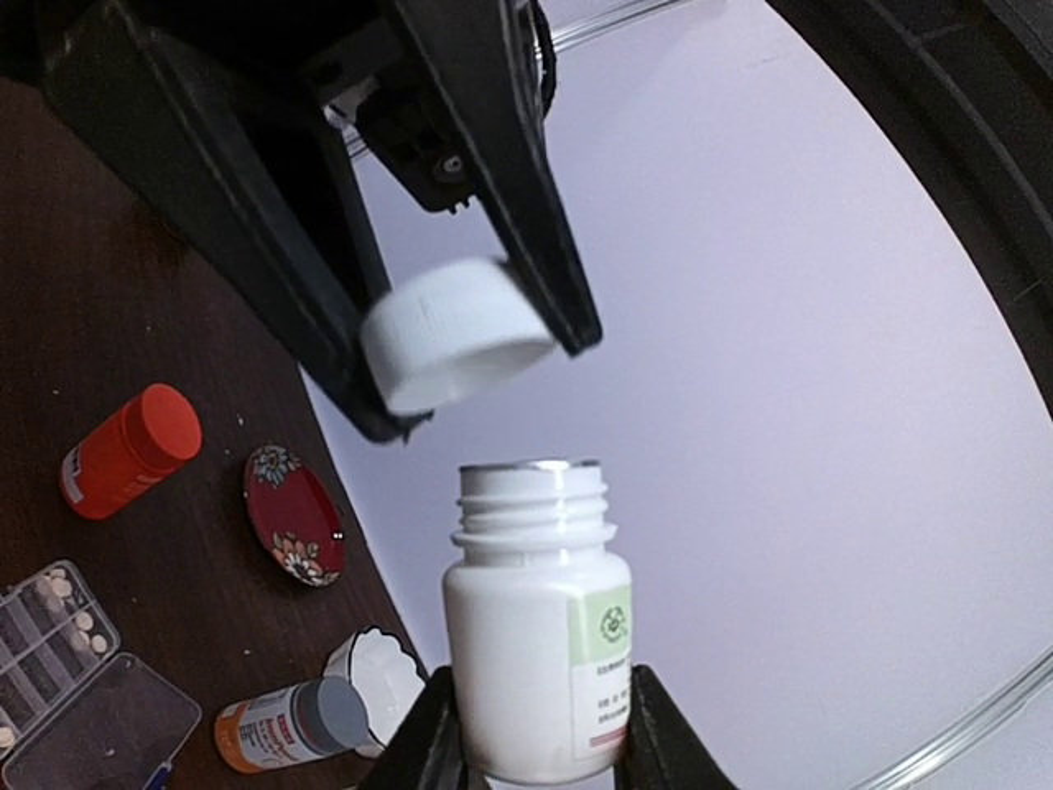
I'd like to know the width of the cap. 0.8in
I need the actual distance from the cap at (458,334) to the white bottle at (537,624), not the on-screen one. 1.6in
